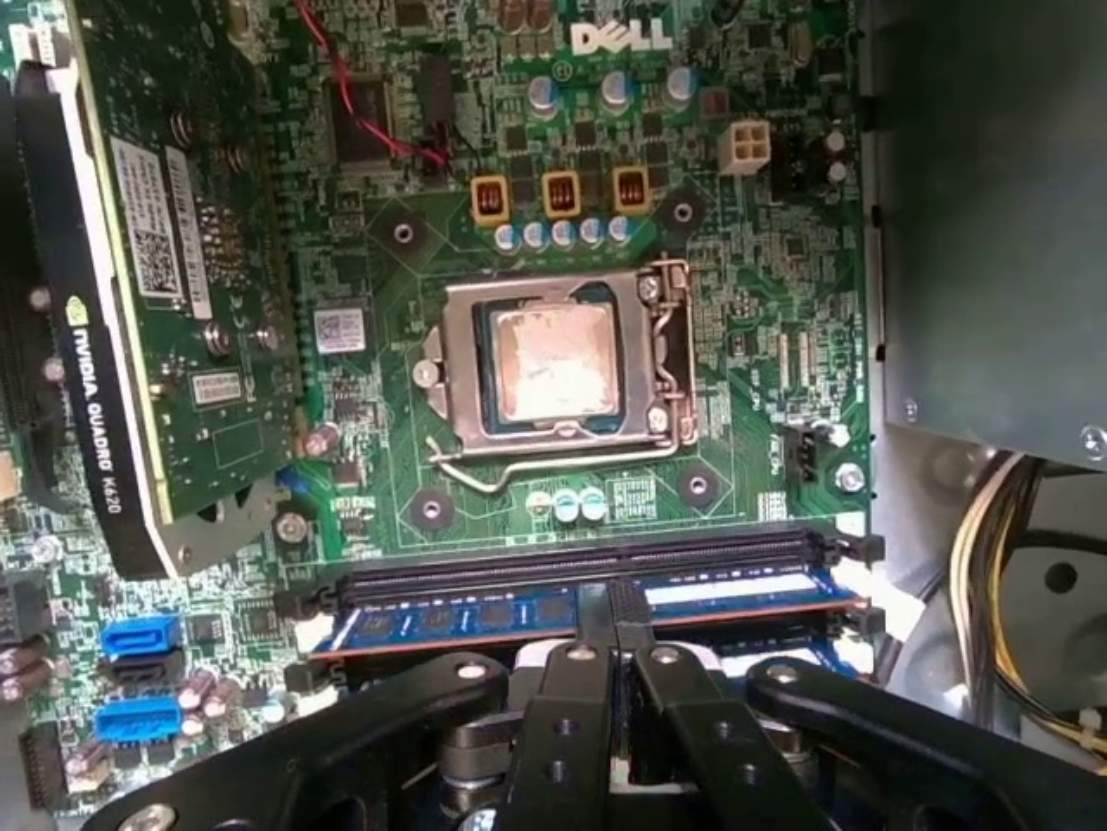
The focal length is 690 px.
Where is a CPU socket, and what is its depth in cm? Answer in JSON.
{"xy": [549, 371], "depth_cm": 18.2}
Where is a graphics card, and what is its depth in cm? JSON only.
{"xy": [154, 295], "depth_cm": 11.7}
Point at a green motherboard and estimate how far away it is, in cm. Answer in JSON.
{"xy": [729, 262], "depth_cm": 18.5}
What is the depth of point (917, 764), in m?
0.09
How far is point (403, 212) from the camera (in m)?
0.18
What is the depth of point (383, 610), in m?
0.18
